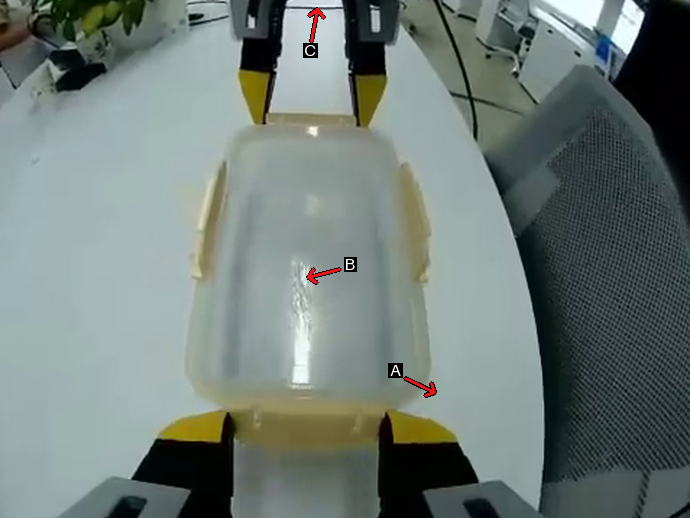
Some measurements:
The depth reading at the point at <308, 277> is one hundred seventy-six millimetres.
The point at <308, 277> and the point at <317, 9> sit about six hundred seventy-eight millimetres from each other.
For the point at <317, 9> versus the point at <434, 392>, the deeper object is the point at <317, 9>.
